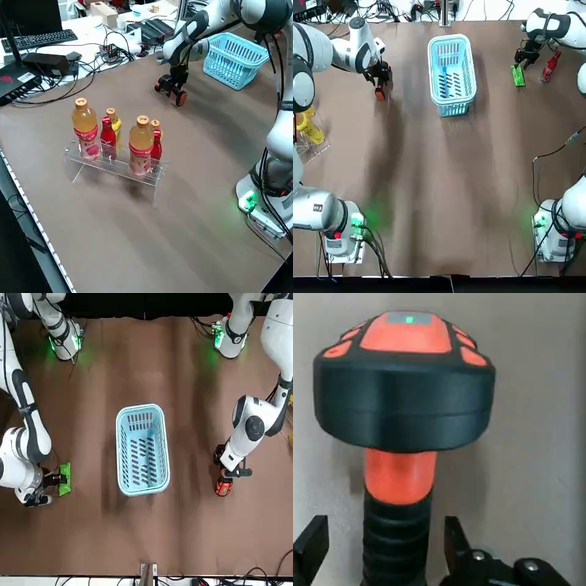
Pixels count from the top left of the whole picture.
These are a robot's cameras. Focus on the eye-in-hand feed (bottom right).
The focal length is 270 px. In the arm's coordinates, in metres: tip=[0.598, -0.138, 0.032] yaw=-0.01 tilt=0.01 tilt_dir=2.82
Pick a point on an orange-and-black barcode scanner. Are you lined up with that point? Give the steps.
Orange-and-black barcode scanner: pixel (405, 388)
Where the gripper would land: (388, 527)
Error right in the picture ≈ 0.011 m
Error up in the picture ≈ 0.076 m
Picture right, in the arm's axes = (cos(yaw), sin(yaw)) = (cos(-0.01), sin(-0.01)) = (1.000, -0.010)
Picture up, in the arm's axes = (-sin(yaw), cos(yaw)) = (0.010, 1.000)
Move = error right * picture right + error up * picture up = 0.011 * (1.000, -0.010) + 0.076 * (0.010, 1.000) = (0.012, 0.076) m
Goal = tip + move = (0.598, -0.138) + (0.012, 0.076) = (0.610, -0.062) m
Distance to move = sqrt(0.012^2 + 0.076^2) = 0.077 m
Lined up (within 0.02 m)? 0.077 >= 0.02, so no
